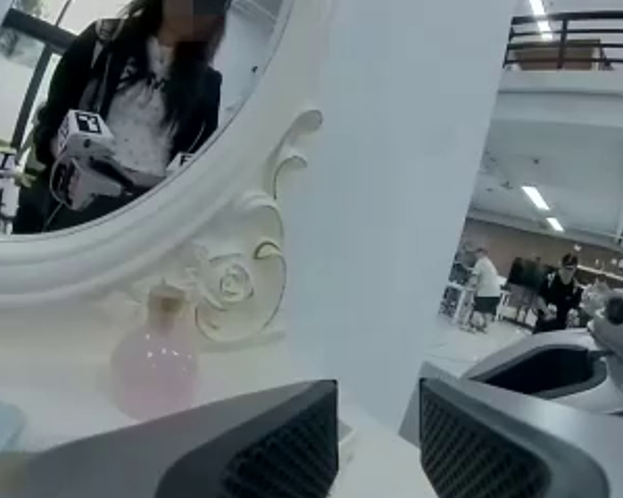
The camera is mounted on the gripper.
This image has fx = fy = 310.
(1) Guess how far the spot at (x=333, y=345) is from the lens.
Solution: approximately 0.555 m
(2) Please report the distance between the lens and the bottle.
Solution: approximately 0.256 m
